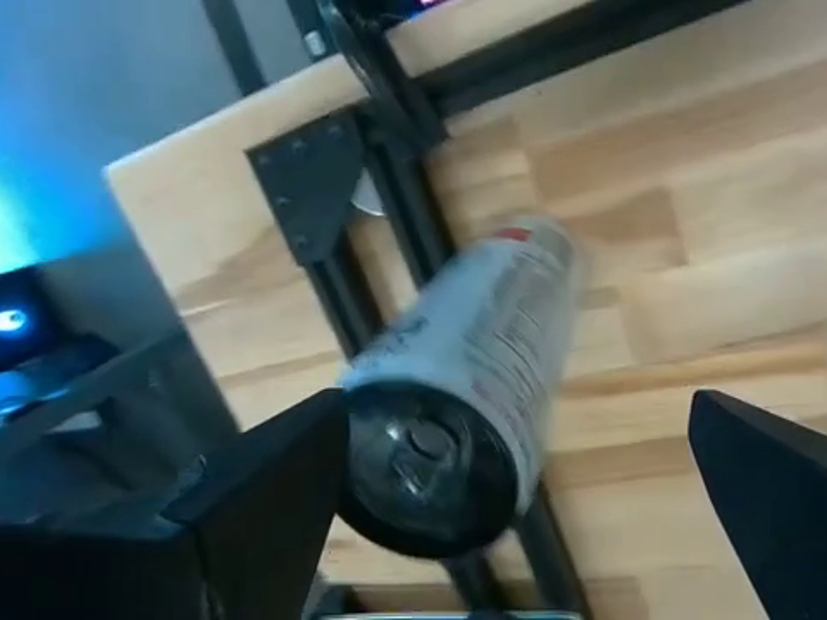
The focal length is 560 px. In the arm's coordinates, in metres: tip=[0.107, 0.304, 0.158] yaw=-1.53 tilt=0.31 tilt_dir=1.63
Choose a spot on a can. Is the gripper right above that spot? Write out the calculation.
Can: at (450, 384)
Going straight down, the gripper lands at: (603, 238)
Error right in the image ≈ -0.018 m
Error up in the image ≈ -0.001 m
Image right, in the arm's axes = (cos(yaw), sin(yaw)) = (cos(-1.53), sin(-1.53)) = (0.041, -0.999)
Image up, in the arm's axes = (-sin(yaw), cos(yaw)) = (0.999, 0.041)
Move = error right × image right + error up × image up = -0.018 × (0.041, -0.999) + (-0.001) × (0.999, 0.041) = (-0.002, 0.018) m
New position = tip + move = (0.107, 0.304) + (-0.002, 0.018) = (0.105, 0.322) m
Length of the move = √((-0.002)² + 0.018²) = 0.018 m
Lined up (within 0.02 m)? 0.018 < 0.02, so yes
